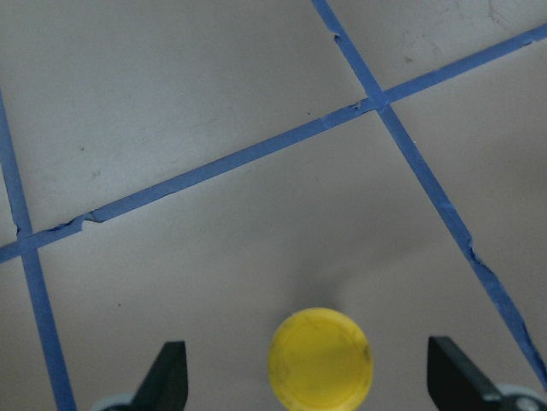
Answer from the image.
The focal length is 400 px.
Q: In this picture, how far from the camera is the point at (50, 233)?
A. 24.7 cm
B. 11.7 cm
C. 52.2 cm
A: A
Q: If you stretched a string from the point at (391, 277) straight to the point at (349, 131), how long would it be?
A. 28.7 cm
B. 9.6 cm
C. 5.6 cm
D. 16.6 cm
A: B
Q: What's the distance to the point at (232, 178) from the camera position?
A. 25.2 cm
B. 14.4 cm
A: A
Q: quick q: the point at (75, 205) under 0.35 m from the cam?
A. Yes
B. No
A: A
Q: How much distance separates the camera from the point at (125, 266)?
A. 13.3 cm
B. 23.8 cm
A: B
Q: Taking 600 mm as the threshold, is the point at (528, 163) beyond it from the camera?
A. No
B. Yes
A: A
